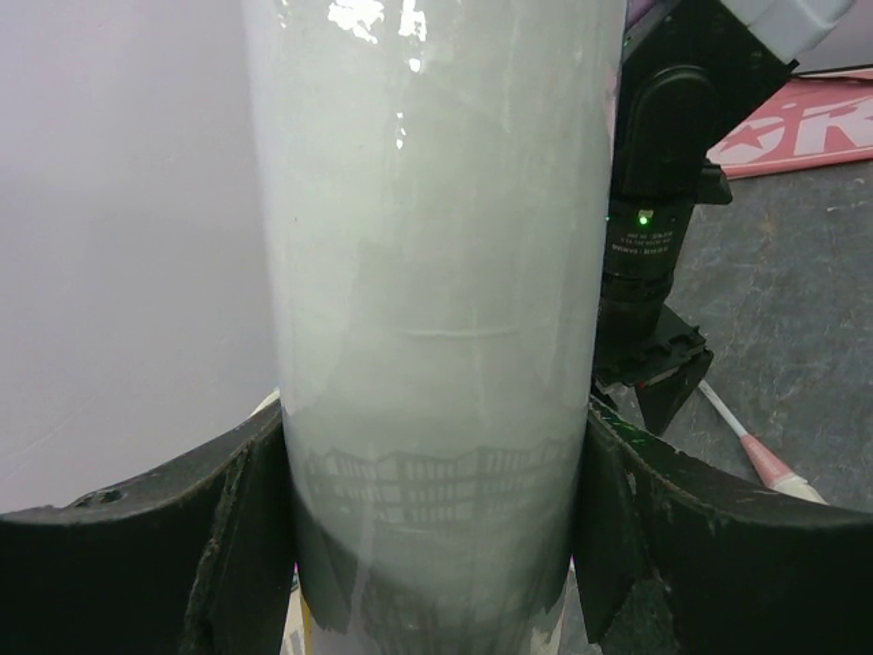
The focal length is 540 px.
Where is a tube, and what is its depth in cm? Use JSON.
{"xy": [434, 135], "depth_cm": 7.3}
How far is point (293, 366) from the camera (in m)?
0.092
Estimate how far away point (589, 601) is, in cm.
10.3
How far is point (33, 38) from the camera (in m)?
0.473
